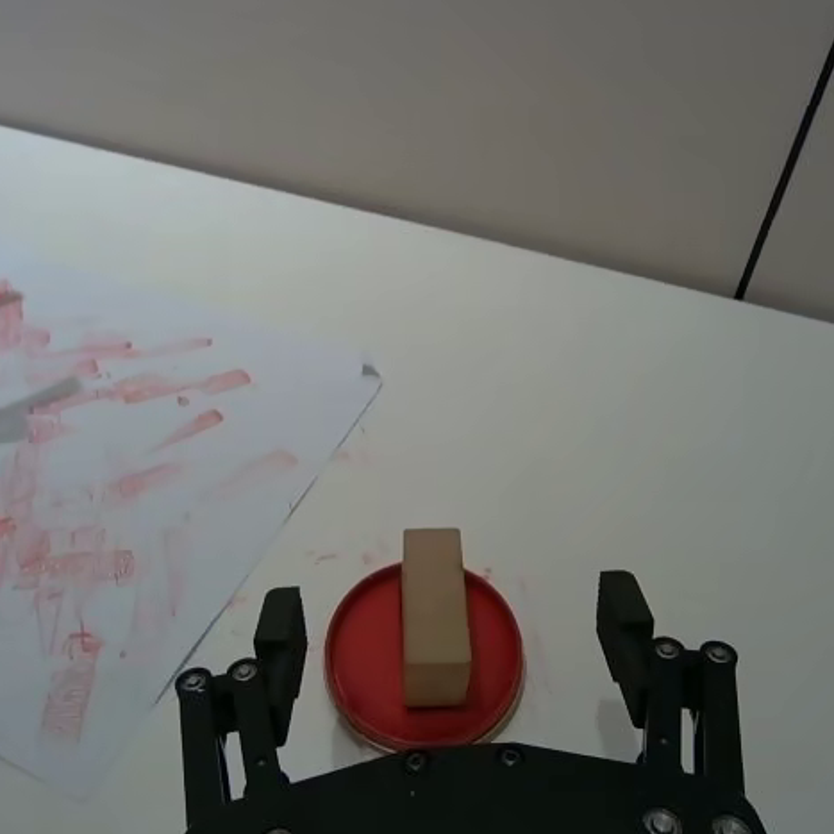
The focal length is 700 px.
**Which of these two is further from the camera: the stamp, the paper?
A. the stamp
B. the paper**
B

**Quick check: width of the stamp?
A. 0.043m
B. 0.020m
C. 0.004m
D. 0.009m**
B

**Quick question, how long is the stamp?
A. 0.248m
B. 0.118m
C. 0.056m
D. 0.522m**
C

